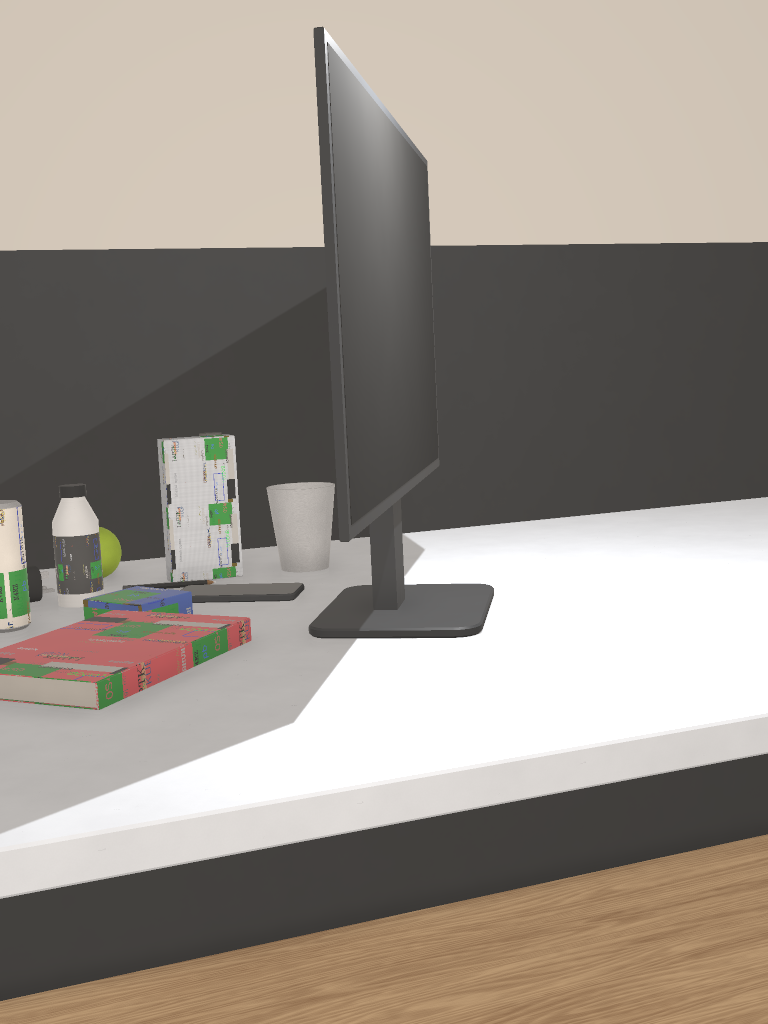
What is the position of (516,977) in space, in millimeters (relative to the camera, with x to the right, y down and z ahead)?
(203, 713, 1807)

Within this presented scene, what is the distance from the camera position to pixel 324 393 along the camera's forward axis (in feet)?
6.190

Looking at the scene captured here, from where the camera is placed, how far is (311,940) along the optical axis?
6.407 ft

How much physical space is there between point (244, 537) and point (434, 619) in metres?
0.768

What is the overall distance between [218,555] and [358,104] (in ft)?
2.142

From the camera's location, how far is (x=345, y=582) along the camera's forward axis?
1.417 metres

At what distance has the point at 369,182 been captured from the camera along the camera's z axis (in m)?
1.037

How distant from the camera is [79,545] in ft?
4.373

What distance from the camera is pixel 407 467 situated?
122.5cm

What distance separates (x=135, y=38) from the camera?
3.919 meters

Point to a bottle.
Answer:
(76, 548)

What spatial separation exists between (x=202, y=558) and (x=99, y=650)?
445mm

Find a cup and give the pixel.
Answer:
(302, 524)

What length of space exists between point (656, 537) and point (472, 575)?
35.5cm

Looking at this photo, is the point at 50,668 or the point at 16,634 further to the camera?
the point at 16,634

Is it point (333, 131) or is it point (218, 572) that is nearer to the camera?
point (333, 131)

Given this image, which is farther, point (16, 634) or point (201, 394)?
point (201, 394)

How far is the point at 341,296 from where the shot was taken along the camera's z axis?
2.951 ft

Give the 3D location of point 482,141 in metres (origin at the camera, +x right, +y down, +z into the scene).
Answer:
(0.337, -1.269, 4.039)
